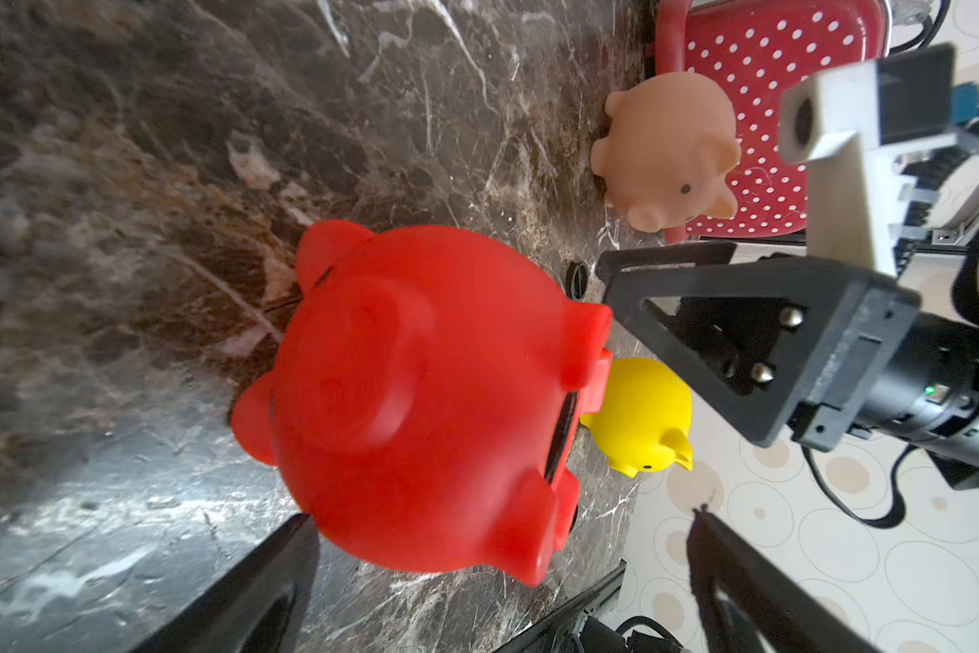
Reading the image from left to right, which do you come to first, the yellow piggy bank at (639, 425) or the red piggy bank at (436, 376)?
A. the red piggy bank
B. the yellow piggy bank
A. the red piggy bank
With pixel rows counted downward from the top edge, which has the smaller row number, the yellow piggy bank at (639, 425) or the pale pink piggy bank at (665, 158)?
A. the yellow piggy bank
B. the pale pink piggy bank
B. the pale pink piggy bank
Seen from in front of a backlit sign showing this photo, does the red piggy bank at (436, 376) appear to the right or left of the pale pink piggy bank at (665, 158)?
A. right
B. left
B. left
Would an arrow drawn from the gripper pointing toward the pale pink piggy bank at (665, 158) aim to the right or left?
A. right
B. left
A. right
